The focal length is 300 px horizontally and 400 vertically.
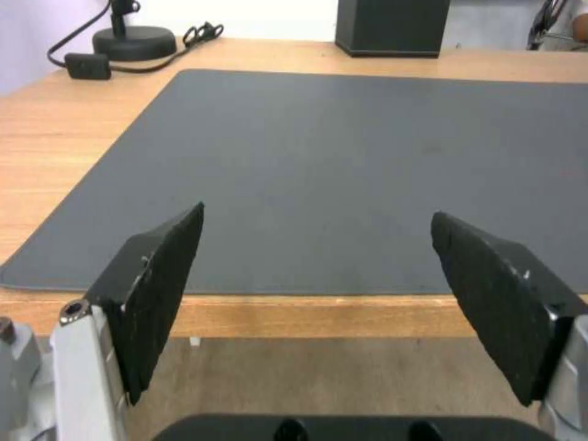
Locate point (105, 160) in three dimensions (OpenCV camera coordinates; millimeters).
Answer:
(-182, -46, 288)

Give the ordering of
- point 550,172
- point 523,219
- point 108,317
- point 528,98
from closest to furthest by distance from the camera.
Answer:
1. point 108,317
2. point 523,219
3. point 550,172
4. point 528,98

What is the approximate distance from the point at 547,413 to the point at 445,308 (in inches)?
4.41

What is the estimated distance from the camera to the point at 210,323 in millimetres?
186

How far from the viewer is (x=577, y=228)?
243 mm

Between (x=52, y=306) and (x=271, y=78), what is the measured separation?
1.336 feet

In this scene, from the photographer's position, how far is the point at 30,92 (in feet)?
1.364

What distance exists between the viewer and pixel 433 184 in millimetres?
281

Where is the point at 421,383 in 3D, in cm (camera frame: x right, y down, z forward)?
(44.6, 41.7, 102.7)

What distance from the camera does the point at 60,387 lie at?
0.062 m

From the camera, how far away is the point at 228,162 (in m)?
0.294

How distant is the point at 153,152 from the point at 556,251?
1.169ft

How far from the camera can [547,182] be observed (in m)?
0.292

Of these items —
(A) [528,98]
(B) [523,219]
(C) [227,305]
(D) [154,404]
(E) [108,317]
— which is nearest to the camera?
(E) [108,317]

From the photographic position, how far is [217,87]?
1.504ft

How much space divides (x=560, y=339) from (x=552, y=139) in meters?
0.391

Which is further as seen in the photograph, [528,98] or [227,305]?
[528,98]

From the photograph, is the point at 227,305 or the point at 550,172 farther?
the point at 550,172

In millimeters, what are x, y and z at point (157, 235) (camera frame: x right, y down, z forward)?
(-46, 3, 102)

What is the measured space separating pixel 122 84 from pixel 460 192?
1.572 ft

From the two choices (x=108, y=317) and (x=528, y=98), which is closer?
(x=108, y=317)

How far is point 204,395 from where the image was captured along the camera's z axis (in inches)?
39.44

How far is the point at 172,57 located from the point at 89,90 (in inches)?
7.20
